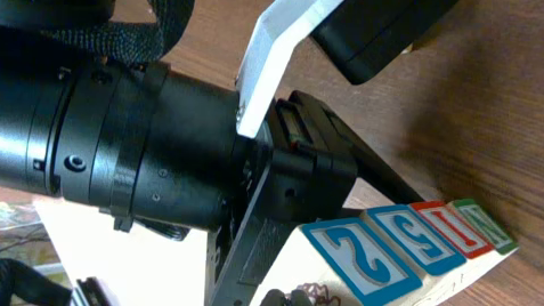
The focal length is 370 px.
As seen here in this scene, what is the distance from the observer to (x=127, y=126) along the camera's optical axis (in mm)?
119

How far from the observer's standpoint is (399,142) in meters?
0.206

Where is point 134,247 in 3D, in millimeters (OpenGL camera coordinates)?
(-160, -110, -430)

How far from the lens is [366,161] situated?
14.2 centimetres

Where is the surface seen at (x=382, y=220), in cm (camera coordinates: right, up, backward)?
(3.7, -2.2, -11.9)

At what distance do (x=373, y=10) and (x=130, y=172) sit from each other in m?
0.088

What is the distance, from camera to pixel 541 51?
0.161 metres

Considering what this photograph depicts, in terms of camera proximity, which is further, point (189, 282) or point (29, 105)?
point (189, 282)

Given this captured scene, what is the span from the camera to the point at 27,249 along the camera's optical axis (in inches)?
84.25

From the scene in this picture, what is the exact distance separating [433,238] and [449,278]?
1.4cm

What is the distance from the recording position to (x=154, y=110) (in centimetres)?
12.3

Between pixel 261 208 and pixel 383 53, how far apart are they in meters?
0.058

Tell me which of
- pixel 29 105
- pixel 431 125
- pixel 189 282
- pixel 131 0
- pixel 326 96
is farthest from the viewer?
pixel 131 0

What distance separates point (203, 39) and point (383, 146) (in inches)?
8.36

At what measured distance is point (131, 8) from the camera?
46.2 cm

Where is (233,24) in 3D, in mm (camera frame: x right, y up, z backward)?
(-32, 108, -320)

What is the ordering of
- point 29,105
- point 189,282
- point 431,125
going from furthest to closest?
point 189,282 > point 431,125 > point 29,105

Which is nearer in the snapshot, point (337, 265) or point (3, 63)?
point (337, 265)

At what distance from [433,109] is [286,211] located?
12.5 centimetres

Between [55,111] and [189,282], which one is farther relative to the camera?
[189,282]

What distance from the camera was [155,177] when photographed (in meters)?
0.122

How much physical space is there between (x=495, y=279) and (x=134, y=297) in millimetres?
386

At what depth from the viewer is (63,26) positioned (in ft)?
0.336
